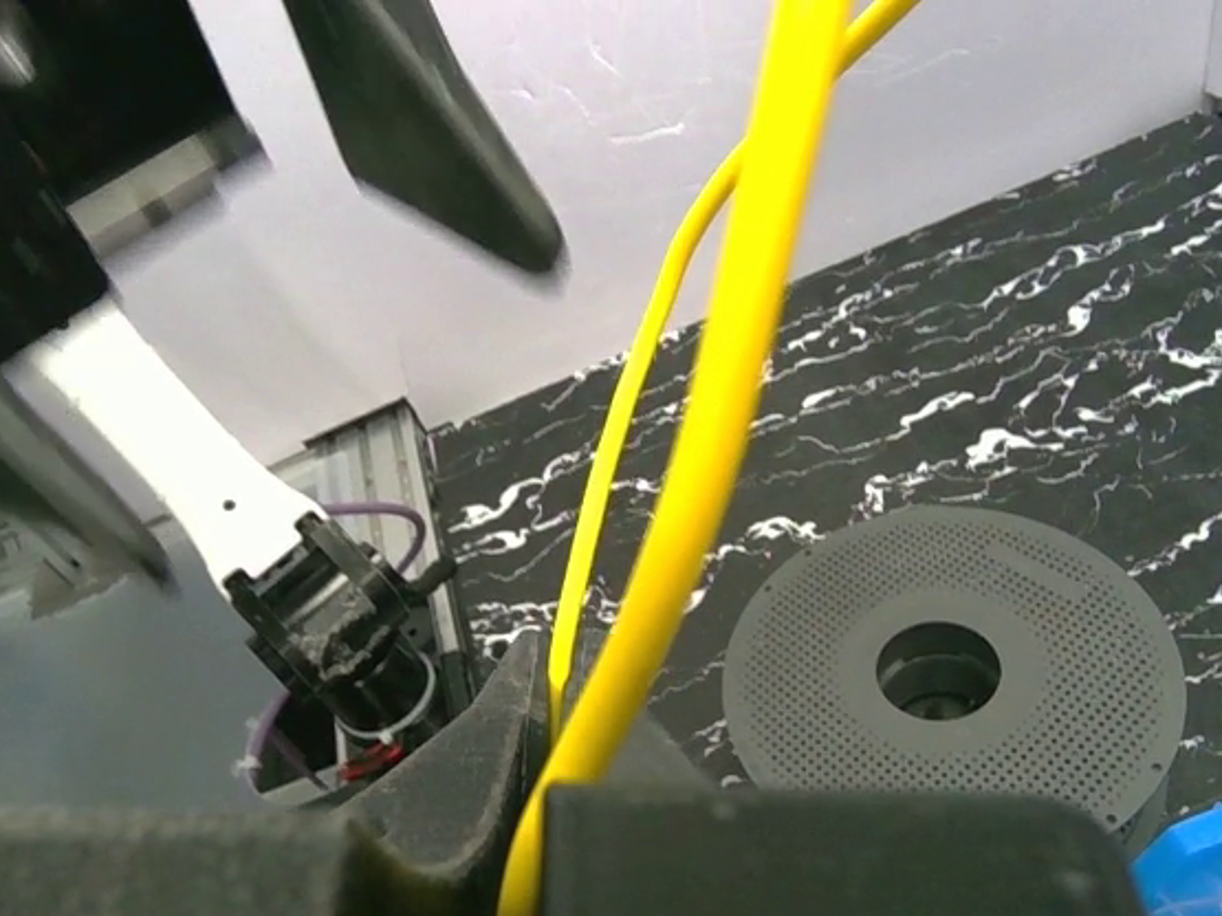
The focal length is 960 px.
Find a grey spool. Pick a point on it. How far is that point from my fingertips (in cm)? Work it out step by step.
Where the fingertips would meet: at (563, 651), depth ≈ 14.9 cm
Grey spool: at (952, 659), depth ≈ 45.4 cm
Forward = object depth − fingertip depth = 45.4 − 14.9 = 30.5 cm
Right of the fingertips ≈ 16.9 cm
Down from the fingertips ≈ 4.0 cm
Distance = √(forward² + right² + down²) = √(30.5² + 16.9² + 4.0²) = 35.1 cm
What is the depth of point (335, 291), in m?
0.74
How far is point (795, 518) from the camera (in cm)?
61.1
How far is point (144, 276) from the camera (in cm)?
69.7
